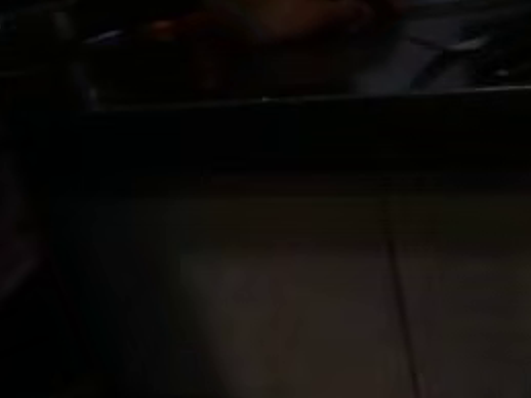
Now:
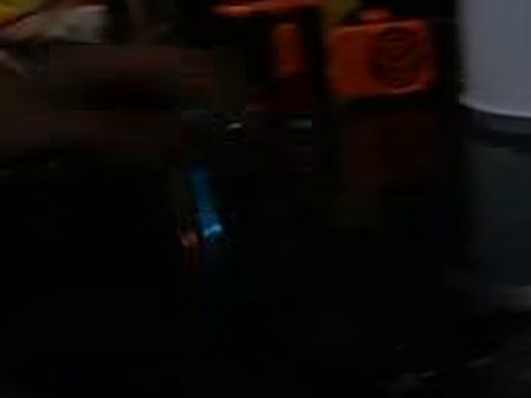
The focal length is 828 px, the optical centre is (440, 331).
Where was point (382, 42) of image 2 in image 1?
out of view
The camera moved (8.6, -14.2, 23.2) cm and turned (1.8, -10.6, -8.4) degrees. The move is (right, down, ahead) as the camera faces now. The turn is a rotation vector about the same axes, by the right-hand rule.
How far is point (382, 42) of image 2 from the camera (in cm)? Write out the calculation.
Match in image 1: out of view, so can't triangulate
Estimated depth ≈ 65.8 cm
